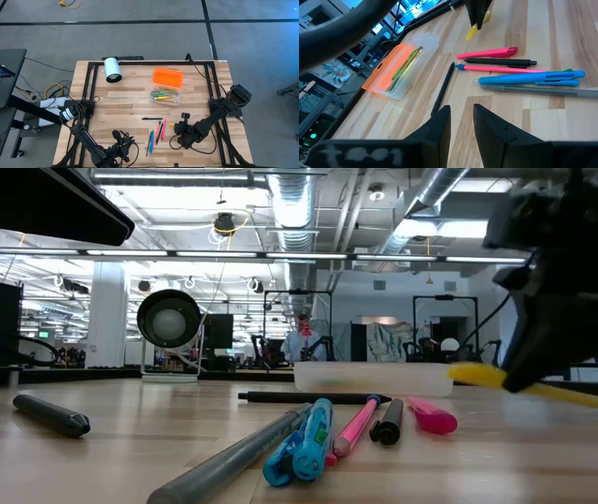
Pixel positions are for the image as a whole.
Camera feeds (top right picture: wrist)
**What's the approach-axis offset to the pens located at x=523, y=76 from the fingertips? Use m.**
0.102

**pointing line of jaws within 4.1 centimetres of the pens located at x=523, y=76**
nope

